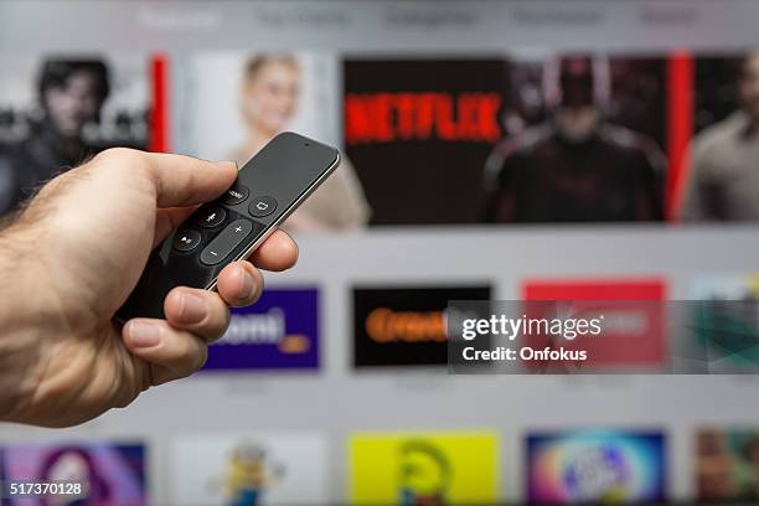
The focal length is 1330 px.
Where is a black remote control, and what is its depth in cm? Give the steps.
Position in the image: (232, 221)
Edge pixels: (120, 320), (321, 144)
Apparent span = √((321 − 120)² + (320 − 144)²) = 267 px
True span ≈ 11.0 cm
Distance = focal length × true span / apparent span = 1330 × 11.0 / 267 = 54.8 cm
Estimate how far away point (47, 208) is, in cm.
53.1
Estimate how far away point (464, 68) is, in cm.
77.4
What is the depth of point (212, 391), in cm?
78.3
